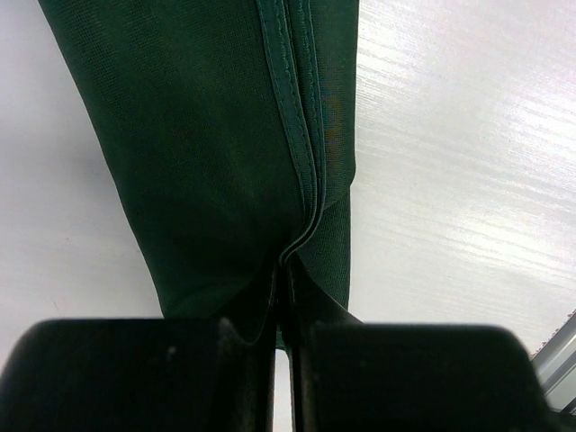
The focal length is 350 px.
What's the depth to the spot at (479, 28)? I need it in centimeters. 11.8 cm
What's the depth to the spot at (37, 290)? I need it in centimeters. 15.5 cm
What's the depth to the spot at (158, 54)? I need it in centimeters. 10.8 cm
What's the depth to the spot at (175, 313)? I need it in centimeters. 14.8 cm
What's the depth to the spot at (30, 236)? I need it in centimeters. 14.2 cm
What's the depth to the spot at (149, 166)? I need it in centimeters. 12.3 cm
